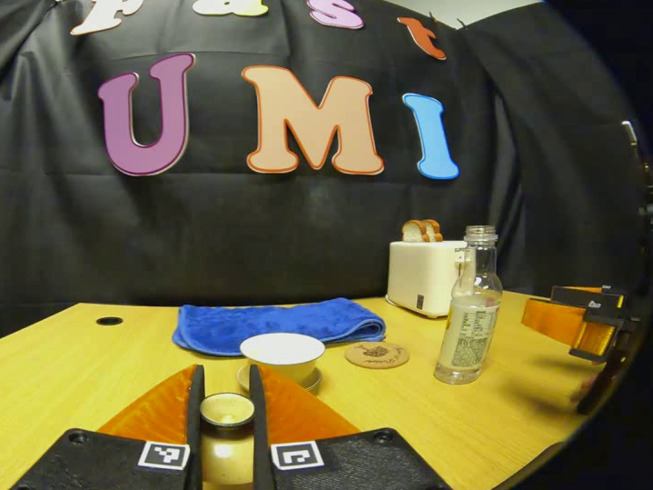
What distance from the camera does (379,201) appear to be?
74.5 cm

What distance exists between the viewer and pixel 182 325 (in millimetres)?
408

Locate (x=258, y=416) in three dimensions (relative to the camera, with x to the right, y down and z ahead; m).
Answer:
(-0.021, 0.080, 0.098)

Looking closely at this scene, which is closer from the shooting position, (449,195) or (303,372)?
(303,372)

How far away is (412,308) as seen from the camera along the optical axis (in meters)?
0.604

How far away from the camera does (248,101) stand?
0.612 metres

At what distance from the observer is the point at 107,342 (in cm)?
33.7

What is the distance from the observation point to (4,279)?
0.350m

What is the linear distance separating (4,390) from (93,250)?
476 mm

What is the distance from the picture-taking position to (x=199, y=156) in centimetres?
58.2

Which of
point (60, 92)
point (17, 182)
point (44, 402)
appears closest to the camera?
point (44, 402)

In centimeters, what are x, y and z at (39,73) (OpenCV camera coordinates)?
(-72.0, -57.3, 35.8)

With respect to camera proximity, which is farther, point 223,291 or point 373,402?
point 223,291

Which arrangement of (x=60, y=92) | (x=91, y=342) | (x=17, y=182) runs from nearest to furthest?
(x=91, y=342) → (x=17, y=182) → (x=60, y=92)

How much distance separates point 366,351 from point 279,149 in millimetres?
514

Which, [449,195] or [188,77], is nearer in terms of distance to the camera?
[188,77]

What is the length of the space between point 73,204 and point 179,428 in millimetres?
694

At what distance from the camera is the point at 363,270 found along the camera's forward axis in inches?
29.36

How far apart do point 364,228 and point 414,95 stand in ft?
1.720

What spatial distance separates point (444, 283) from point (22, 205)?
0.965m

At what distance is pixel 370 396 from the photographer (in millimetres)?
281

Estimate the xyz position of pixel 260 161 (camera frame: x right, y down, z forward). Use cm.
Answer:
(-14.3, -21.8, 62.6)

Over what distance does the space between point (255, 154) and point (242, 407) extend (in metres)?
0.616
